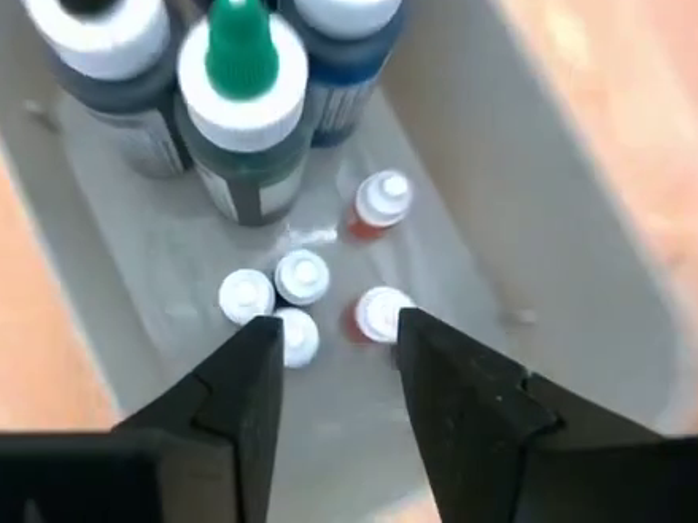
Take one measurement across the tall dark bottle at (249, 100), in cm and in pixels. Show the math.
Real size ≈ 2.4 cm
Opposite edges: (185, 100), (304, 100)
Size in pixels = 304 - 185 = 119 px
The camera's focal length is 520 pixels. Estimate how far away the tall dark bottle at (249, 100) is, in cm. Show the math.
Depth = focal length × real size / size in pixels = 520 × 2.4 / 119 = 10.5 cm
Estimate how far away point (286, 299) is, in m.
0.173
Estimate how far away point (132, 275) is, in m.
0.193
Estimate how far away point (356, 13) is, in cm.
11.5
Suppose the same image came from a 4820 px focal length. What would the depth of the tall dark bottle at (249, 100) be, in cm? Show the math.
Depth = focal length × real size / size in pixels = 4820 × 2.4 / 119 = 97.2 cm
